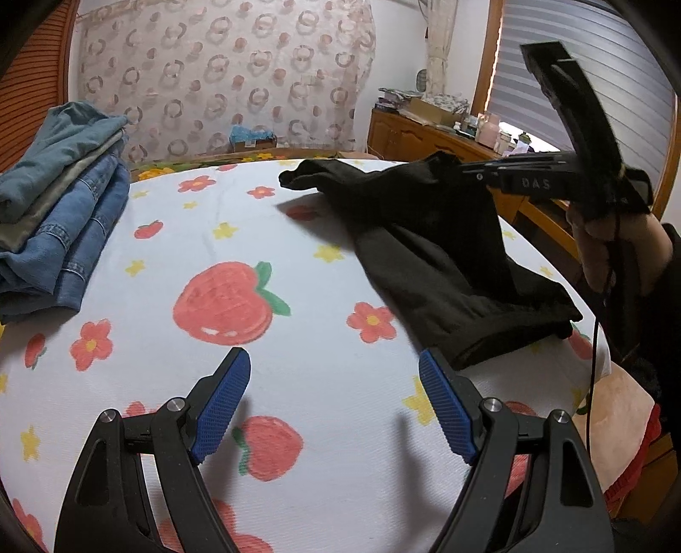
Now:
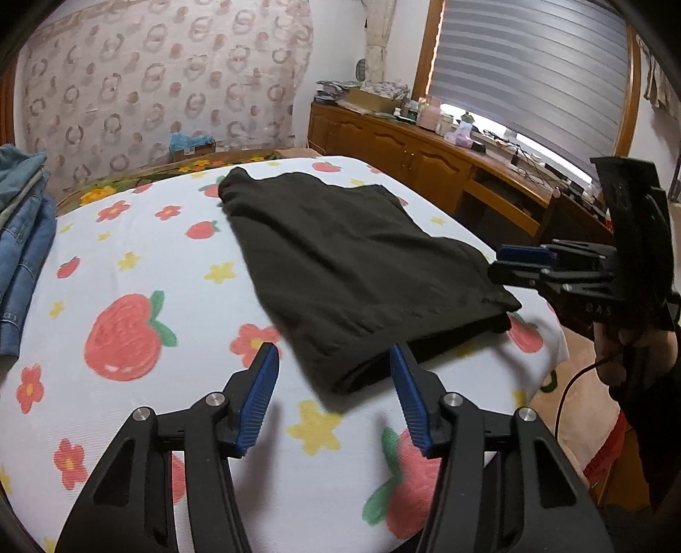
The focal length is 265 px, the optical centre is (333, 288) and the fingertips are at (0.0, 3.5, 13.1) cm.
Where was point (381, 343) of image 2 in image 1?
[488, 328]
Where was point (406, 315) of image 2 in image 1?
[504, 307]
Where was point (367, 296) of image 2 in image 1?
[465, 289]
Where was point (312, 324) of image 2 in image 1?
[434, 304]
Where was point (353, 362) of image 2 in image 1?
[467, 341]
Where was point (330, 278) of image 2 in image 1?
[433, 270]
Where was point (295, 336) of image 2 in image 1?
[414, 315]
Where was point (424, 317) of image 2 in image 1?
[516, 311]
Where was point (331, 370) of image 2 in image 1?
[451, 346]
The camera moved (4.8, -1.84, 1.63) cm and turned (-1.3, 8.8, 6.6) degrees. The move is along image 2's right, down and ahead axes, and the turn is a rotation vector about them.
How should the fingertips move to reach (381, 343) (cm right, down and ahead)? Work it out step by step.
Match in image 1: (488, 328)
Lens distortion: too large to triangulate
Depth ≈ 13.4 cm
Right of the camera = (x - centre x) * depth / focal length = (381 - 333) * 13.4 / 265 = 2.4 cm
Down from the camera = (y - centre y) * depth / focal length = (343 - 288) * 13.4 / 265 = 2.8 cm
From the fingertips = (right, down, depth) - fingertips = (2.4, 2.8, 13.4) - (0.0, 3.5, 13.1) = (2.4, -0.7, 0.3) cm
Between the fingers? maybe
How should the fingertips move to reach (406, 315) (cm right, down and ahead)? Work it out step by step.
Match in image 1: (504, 307)
Lens distortion: too large to triangulate
Depth ≈ 16.0 cm
Right of the camera ≈ 4.6 cm
Down from the camera ≈ 1.7 cm
From the fingertips = (right, down, depth) - fingertips = (4.6, 1.7, 16.0) - (0.0, 3.5, 13.1) = (4.6, -1.8, 2.9) cm
Between the fingers? no
